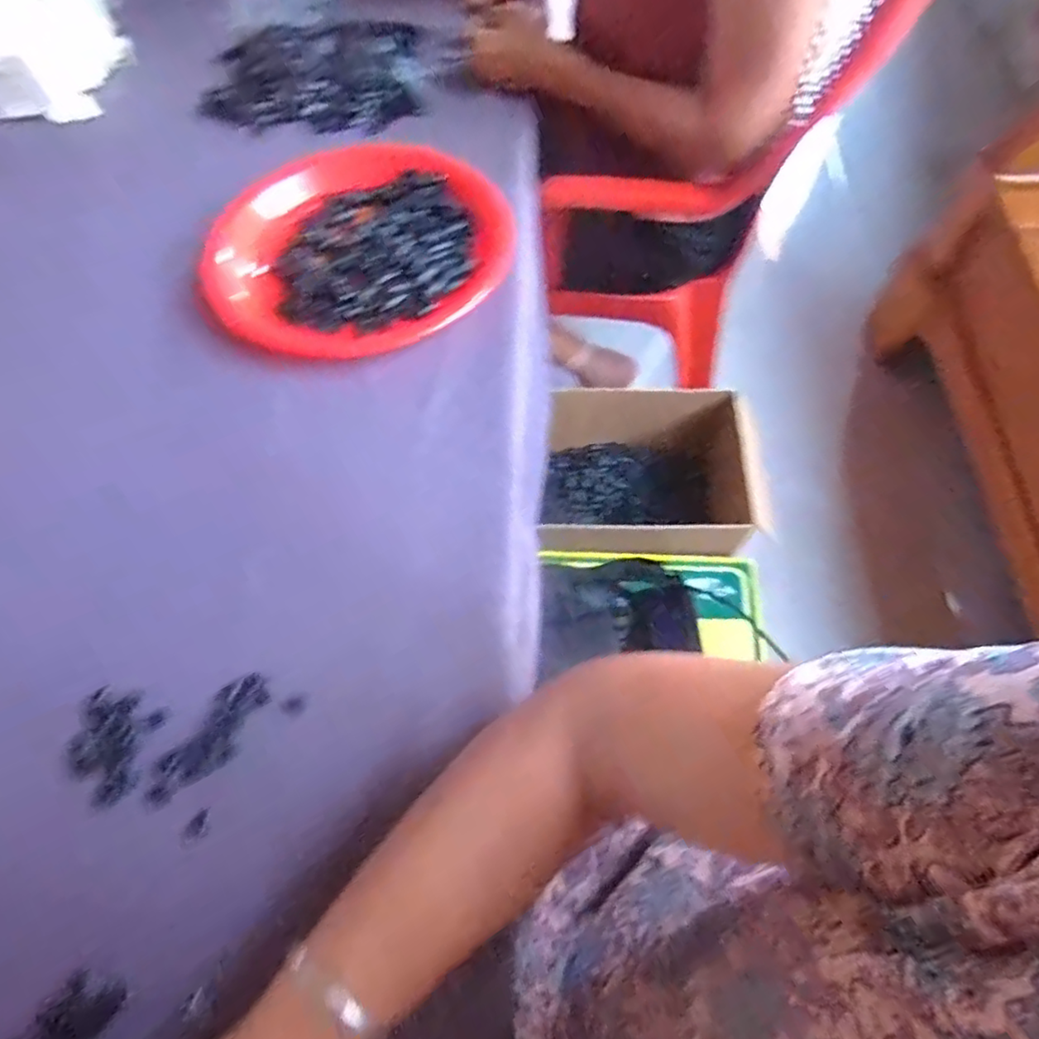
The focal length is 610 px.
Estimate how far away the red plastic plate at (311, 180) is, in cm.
55.5
